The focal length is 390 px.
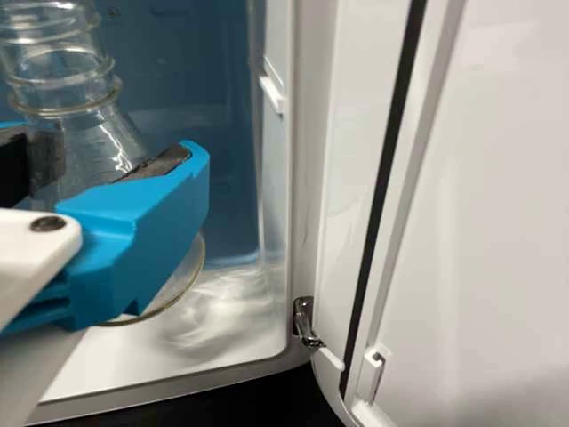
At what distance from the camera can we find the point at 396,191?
130mm

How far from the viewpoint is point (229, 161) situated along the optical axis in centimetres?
39.1

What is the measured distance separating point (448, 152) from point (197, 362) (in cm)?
19.7

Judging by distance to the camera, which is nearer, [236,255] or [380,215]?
[380,215]

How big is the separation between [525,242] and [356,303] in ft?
0.27

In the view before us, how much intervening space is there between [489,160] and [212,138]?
301 mm

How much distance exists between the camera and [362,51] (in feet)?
0.40

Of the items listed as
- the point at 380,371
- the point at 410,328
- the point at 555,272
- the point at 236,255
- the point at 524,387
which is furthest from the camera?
the point at 236,255

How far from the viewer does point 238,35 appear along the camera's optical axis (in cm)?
32.3

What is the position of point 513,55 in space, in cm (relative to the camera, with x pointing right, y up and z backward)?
(5.5, 3.7, -9.2)

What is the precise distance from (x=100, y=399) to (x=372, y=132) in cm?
22.2

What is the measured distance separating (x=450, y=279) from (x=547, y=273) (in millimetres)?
31

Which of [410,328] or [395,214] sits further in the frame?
[410,328]

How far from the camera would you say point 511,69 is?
0.308ft

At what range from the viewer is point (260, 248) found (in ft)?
0.99

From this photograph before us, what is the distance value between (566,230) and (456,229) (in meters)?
0.03

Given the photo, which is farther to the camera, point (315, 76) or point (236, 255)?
point (236, 255)

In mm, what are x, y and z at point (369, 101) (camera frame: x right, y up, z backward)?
(29, 37, -127)

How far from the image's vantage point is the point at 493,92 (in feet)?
0.32

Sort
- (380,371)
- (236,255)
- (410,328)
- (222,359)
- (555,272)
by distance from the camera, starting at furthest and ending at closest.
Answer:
1. (236,255)
2. (222,359)
3. (380,371)
4. (410,328)
5. (555,272)

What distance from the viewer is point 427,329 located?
15.0cm

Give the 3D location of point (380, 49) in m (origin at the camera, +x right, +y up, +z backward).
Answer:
(0.030, 0.049, -0.117)

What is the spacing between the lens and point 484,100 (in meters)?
0.10
